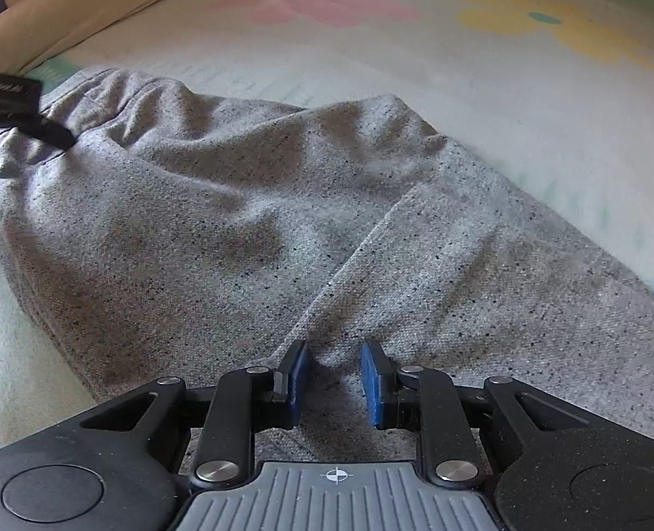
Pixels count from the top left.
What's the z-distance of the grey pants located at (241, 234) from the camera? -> 18.0 cm
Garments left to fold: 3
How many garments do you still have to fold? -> 3 garments
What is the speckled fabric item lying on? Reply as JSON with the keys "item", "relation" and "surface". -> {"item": "speckled grey fabric item", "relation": "on", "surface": "pale cloth with a floral pattern"}
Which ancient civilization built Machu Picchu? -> Machu Picchu was built by the Inca in the 15th century.
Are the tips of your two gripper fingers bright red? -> No, they're blue.
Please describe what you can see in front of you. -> A wrinkled grey garment or cloth with dark speckles is spread over a pale surface decorated with pink and yellow flowers. My dark gripper, with two blue-tipped fingers, is at the bottom of the view. Part of another black device pokes in at the left edge.
